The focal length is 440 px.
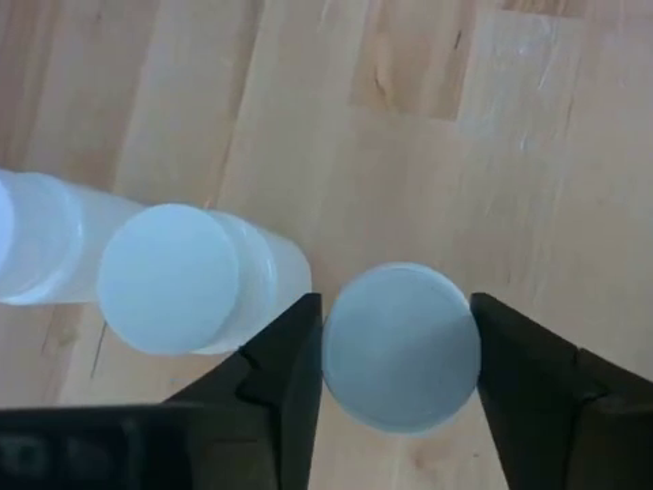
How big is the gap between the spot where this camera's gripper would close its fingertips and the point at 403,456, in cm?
8.0

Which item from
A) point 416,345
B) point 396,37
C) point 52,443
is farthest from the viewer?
point 396,37

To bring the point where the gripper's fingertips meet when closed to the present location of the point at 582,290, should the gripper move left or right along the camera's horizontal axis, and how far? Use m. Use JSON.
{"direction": "right", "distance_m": 0.074}

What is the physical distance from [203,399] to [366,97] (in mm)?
144

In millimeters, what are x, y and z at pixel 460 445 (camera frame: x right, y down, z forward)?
(49, 73, 158)

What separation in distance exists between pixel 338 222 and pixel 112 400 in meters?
0.12

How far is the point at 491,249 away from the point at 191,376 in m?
0.13

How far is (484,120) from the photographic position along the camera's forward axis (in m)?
0.17

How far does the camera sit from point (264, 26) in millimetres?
188

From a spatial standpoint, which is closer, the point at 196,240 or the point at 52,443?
the point at 52,443

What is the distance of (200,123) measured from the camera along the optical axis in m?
0.19

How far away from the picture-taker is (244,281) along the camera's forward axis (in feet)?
0.35

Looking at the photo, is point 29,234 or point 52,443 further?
point 29,234

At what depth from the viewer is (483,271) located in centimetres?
16.2

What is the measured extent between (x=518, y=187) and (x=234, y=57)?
0.13 metres

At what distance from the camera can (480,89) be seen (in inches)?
6.64

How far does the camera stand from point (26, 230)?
12.1cm

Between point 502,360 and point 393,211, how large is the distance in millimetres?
97

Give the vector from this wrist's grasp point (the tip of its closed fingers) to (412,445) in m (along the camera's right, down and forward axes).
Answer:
(0.012, 0.056, 0.053)

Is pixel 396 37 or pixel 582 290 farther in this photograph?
pixel 396 37

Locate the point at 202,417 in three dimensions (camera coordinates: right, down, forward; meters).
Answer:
(-0.012, 0.017, 0.045)

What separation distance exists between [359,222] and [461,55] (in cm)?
7.8

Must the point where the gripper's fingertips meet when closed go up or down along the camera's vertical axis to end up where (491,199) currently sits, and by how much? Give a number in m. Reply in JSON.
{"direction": "up", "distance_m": 0.035}

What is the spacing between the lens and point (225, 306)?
10.5 centimetres

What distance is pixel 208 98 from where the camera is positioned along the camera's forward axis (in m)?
0.19

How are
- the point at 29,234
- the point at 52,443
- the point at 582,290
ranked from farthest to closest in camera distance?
the point at 582,290
the point at 29,234
the point at 52,443

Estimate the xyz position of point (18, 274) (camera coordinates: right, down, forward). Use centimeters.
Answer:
(-8.1, 0.8, 12.3)
